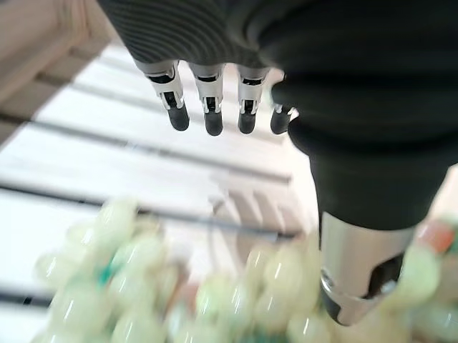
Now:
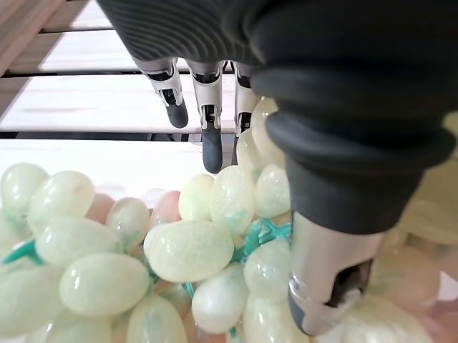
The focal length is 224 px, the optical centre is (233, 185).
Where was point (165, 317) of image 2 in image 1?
out of view
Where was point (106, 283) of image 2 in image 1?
out of view
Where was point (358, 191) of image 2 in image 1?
on the gripper
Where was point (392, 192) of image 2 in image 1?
on the gripper
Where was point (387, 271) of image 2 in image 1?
out of view
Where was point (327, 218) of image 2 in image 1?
on the gripper
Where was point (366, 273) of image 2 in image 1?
on the gripper
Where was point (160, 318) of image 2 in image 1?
out of view
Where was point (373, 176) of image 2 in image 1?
on the gripper
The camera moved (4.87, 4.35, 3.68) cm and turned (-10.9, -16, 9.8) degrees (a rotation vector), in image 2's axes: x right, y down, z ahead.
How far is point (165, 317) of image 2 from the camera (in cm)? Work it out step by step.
Same point in image 1: out of view, so can't triangulate
Depth ≈ 9.5 cm
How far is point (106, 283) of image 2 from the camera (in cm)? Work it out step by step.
Same point in image 1: out of view, so can't triangulate
Depth ≈ 9.7 cm
